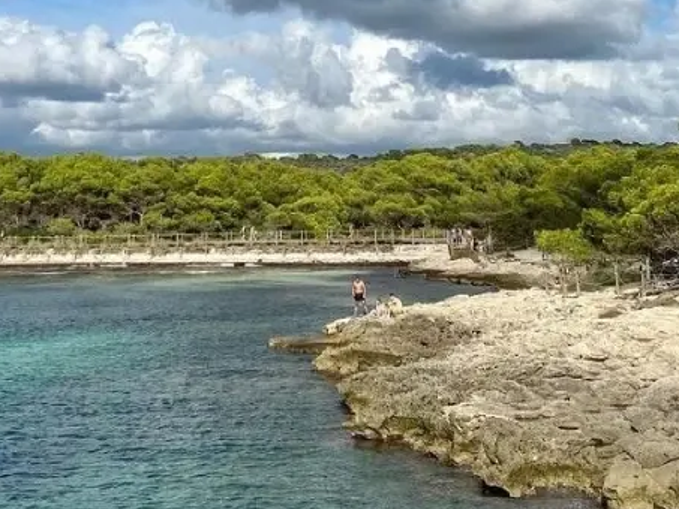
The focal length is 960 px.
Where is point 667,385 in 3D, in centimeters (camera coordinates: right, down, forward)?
(857, 343, 2605)

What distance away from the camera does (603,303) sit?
42.7 m

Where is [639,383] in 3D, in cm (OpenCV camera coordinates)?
(813, 353, 2701)

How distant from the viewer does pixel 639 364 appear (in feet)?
94.3

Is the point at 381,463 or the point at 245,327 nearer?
the point at 381,463

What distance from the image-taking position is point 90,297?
252 ft

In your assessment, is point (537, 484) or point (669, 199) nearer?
point (537, 484)

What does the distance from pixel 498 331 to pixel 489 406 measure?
12488mm

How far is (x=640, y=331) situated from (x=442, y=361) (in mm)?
6588

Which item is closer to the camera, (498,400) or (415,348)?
(498,400)

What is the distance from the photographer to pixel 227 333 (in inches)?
2101

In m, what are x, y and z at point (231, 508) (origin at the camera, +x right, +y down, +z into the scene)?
(-2.55, 5.97, 22.62)

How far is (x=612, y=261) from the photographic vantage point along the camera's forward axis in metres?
52.8

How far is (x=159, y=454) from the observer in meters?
27.4

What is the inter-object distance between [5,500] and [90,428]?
25.6 feet

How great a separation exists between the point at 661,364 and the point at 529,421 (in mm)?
5147

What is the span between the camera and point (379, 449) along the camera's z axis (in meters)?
27.5

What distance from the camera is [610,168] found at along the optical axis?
7836 centimetres

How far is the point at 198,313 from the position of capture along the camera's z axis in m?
63.6

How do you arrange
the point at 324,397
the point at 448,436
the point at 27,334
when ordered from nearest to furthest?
1. the point at 448,436
2. the point at 324,397
3. the point at 27,334

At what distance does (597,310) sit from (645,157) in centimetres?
3586

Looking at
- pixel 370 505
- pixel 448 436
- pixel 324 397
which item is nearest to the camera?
pixel 370 505

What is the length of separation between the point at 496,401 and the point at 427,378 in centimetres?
465
